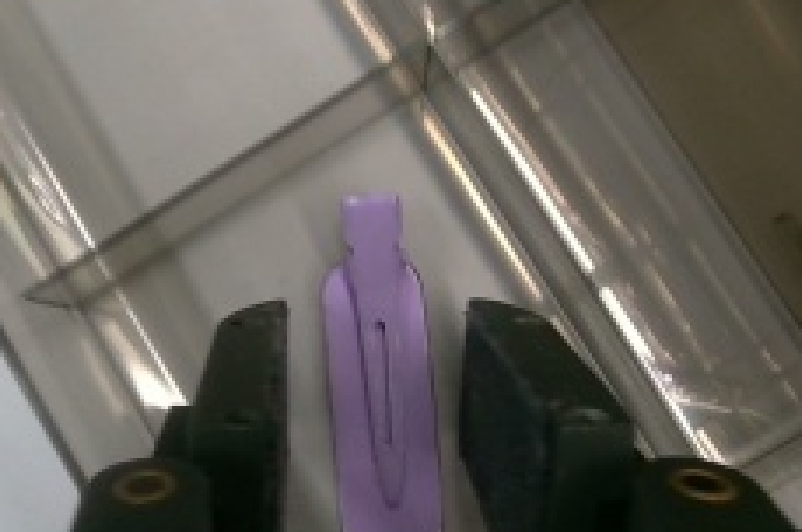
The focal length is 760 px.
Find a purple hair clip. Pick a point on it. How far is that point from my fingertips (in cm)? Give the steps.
Where the fingertips would meet: at (376, 383), depth ≈ 11.2 cm
Purple hair clip: at (383, 407), depth ≈ 9.4 cm
Forward = object depth − fingertip depth = 9.4 − 11.2 = -1.8 cm
Right of the fingertips ≈ -0.1 cm
Down from the fingertips ≈ 0.2 cm
Straight-line distance = √(forward² + right² + down²) = √((-1.8)² + (-0.1)² + 0.2²) = 1.8 cm
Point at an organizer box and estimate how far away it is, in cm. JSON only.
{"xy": [103, 152], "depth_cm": 11.9}
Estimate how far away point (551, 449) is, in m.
0.070
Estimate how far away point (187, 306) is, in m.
0.117
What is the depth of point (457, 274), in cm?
11.5
